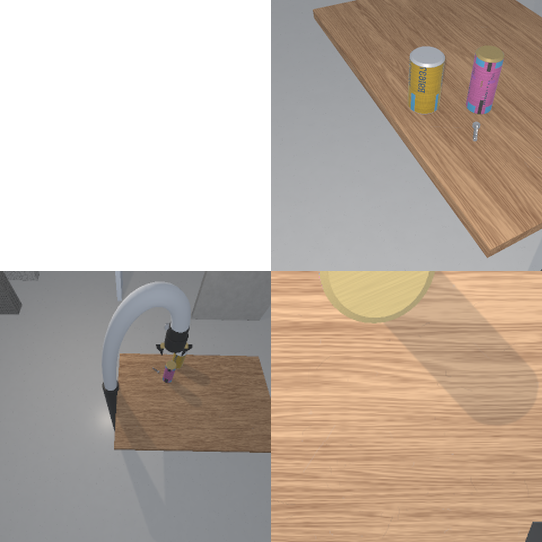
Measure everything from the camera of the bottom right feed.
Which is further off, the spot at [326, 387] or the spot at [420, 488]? The spot at [420, 488]
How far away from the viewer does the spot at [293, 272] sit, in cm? Approx. 29.8 cm
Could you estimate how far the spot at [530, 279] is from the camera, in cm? Approx. 34.6 cm
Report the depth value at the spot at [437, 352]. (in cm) Approx. 35.9 cm
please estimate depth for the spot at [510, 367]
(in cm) Approx. 38.2 cm
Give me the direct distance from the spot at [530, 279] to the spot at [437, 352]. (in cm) Approx. 8.7 cm
